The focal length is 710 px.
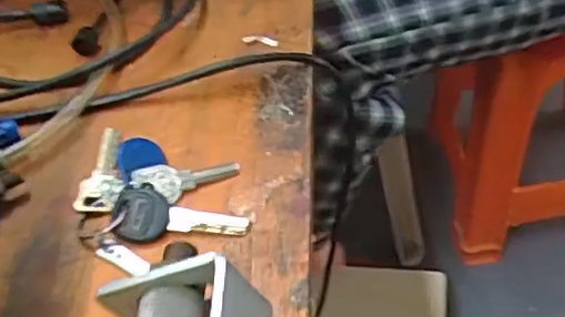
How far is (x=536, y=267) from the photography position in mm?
1144

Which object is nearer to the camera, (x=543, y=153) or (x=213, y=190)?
(x=213, y=190)

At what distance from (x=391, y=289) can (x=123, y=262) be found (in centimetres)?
63.4

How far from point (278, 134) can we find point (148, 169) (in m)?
0.075

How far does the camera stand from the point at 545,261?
1.146m

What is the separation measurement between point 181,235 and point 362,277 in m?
0.620

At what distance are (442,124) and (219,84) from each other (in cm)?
104.4

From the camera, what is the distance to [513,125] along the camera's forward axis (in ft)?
3.341

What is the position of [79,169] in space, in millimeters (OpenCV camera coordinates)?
(-112, 6, 404)

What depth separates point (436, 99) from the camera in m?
1.355

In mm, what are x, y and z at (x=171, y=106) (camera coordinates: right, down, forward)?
(-65, -30, 424)

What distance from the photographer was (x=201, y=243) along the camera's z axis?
0.362m

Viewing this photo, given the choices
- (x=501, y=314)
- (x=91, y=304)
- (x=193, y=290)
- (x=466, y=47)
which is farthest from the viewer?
(x=501, y=314)

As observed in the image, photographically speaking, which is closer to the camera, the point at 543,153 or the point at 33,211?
the point at 33,211

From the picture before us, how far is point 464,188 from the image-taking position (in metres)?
1.095

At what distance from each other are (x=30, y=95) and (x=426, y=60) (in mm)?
387

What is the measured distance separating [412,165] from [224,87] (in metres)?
0.672

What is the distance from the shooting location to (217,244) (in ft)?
1.180

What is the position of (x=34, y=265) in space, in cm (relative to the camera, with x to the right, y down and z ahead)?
(-12.3, 5.3, 36.4)

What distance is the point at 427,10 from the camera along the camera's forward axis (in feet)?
2.116

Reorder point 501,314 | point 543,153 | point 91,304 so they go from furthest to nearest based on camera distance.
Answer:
point 543,153 → point 501,314 → point 91,304

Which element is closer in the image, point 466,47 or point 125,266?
point 125,266

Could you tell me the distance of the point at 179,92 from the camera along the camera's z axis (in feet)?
1.414
